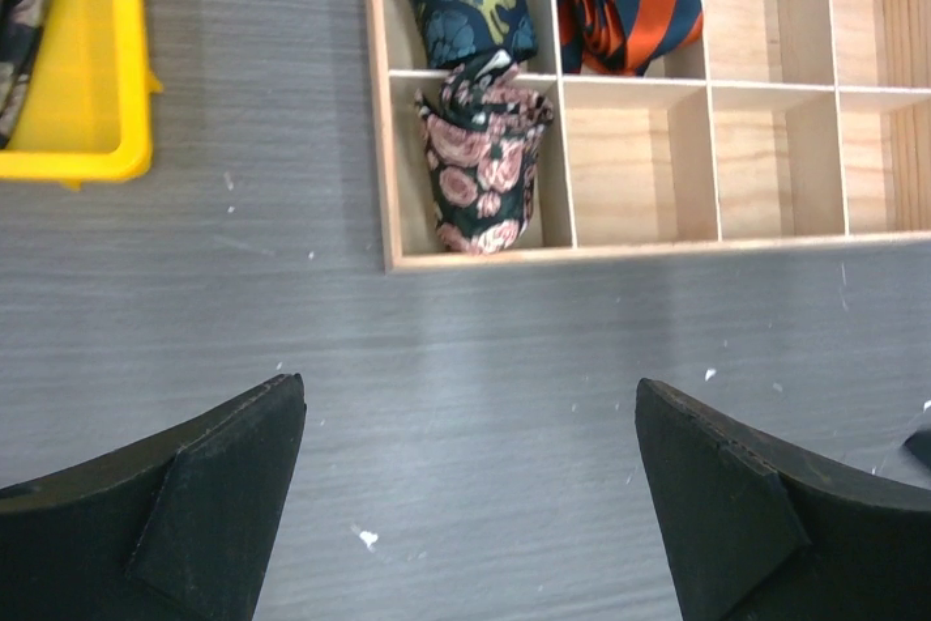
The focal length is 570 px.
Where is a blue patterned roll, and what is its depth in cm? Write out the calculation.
Location: (468, 26)
Endpoints: (422, 34), (534, 34)
Span in pixels = 534 - 422 = 112 px
True span ≈ 6.8 cm
Distance from the camera = focal length · true span / span in pixels = 570 · 6.8 / 112 = 34.6 cm
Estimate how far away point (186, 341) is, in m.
0.345
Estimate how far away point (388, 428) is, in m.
0.376
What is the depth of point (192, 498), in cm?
9.1
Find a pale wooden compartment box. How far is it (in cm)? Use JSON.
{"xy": [776, 140], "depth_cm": 45.0}
